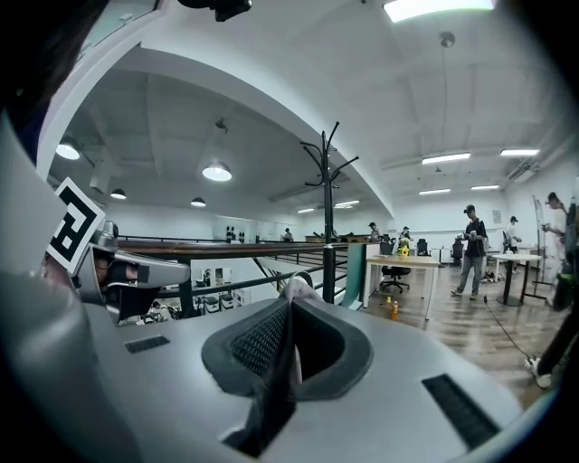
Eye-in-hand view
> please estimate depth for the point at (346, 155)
Approximately 174.6 cm
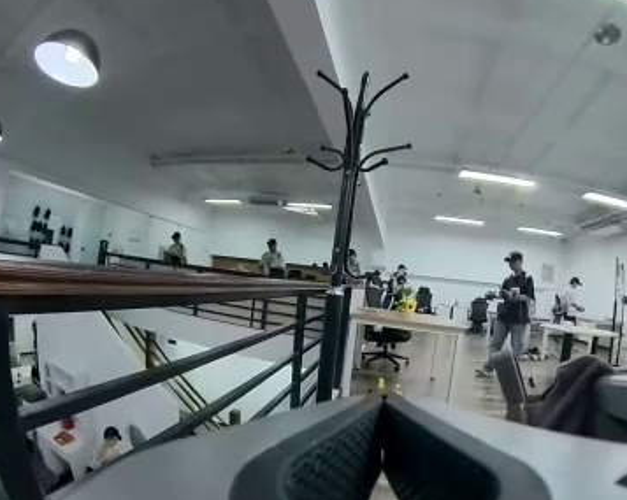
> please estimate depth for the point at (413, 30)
Approximately 211.5 cm
